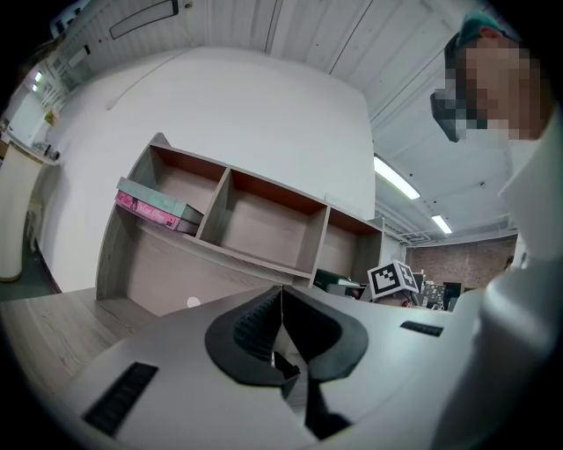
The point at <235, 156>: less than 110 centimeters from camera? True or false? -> True
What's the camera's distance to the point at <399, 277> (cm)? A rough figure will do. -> 18 centimeters
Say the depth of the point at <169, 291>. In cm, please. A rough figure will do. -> 34 centimeters
